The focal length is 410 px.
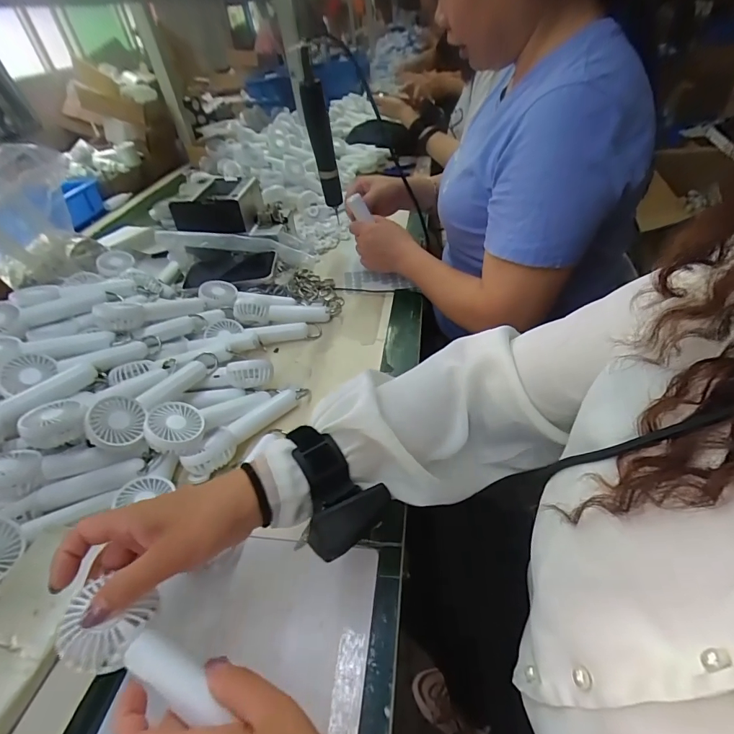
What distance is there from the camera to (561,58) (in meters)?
0.45

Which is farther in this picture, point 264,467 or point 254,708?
point 264,467

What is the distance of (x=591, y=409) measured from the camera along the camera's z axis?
0.857 ft

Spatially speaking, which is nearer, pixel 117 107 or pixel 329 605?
pixel 329 605

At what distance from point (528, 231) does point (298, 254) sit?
0.39 metres

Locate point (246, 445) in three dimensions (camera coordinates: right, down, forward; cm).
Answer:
(-14.0, 9.2, 48.3)

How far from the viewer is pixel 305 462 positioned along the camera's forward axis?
1.037 feet

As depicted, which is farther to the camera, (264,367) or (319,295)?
(319,295)

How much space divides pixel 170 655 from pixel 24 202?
2.534 feet

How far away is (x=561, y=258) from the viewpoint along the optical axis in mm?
468

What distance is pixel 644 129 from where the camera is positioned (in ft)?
1.41

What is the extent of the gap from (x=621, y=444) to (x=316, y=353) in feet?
1.43

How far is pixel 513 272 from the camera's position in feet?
1.60

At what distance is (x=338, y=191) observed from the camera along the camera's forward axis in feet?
2.45

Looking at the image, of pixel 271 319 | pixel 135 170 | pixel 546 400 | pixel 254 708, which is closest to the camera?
pixel 254 708

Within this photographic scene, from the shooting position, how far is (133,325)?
544 millimetres

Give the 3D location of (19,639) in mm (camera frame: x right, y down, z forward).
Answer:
(-257, 201, 305)

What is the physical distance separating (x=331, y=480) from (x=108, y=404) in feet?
0.90

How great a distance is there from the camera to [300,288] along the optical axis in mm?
732

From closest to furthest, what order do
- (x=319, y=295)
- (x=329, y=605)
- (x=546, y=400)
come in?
(x=546, y=400) → (x=329, y=605) → (x=319, y=295)

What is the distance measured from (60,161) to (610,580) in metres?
0.93

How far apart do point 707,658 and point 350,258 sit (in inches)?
28.97

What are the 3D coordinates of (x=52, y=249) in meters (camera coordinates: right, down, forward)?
(-0.554, -0.208, 0.728)
